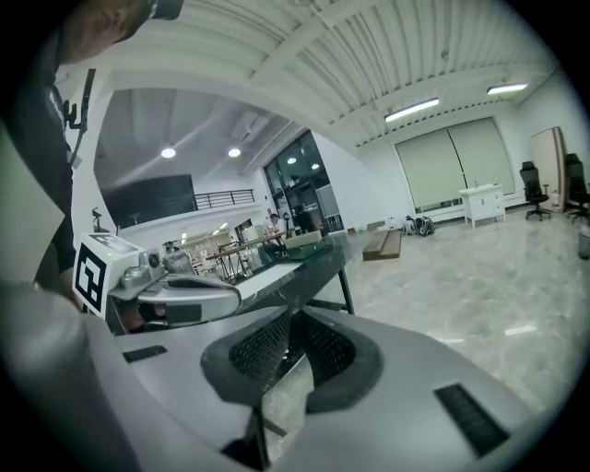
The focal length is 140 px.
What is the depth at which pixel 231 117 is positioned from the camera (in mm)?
3632

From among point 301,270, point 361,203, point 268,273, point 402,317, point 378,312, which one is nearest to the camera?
point 301,270

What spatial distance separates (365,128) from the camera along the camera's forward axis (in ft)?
9.066

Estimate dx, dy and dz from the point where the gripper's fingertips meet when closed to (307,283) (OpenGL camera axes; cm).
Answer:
(6.7, -17.0, -54.8)

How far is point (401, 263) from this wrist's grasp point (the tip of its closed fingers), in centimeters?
258.0

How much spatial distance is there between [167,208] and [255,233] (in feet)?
13.590

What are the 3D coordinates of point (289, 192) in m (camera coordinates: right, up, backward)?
(-0.282, 2.109, -6.254)

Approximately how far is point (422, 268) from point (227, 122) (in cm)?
654.1

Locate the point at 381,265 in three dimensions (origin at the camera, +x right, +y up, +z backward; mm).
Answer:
(1502, -478, -2177)

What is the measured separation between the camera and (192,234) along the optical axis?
5.925 meters

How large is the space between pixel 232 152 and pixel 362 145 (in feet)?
16.380

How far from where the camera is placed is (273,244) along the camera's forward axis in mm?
3110

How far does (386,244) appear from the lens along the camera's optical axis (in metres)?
2.762

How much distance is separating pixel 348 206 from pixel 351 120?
2.874m

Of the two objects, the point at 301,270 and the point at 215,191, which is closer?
the point at 301,270

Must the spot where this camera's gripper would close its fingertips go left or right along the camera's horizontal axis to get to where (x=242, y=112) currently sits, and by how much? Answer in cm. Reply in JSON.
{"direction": "left", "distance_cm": 176.5}

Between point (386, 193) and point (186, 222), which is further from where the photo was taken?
point (186, 222)

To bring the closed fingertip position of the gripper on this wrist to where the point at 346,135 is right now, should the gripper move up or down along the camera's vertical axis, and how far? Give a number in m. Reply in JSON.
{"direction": "up", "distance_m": 2.714}

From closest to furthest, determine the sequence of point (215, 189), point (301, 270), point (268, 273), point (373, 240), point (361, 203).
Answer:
point (301, 270), point (268, 273), point (373, 240), point (361, 203), point (215, 189)

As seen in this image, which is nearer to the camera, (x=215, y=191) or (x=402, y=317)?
(x=402, y=317)

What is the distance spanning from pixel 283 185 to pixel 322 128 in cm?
433.1

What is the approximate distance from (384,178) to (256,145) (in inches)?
214.24

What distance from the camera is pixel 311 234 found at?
2.968 feet

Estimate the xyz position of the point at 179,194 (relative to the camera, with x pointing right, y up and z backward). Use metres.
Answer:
(-4.830, 1.823, -4.675)

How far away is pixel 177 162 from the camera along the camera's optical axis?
14.365 ft

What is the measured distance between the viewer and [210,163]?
215.12 inches

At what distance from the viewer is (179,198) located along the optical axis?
15.315 ft
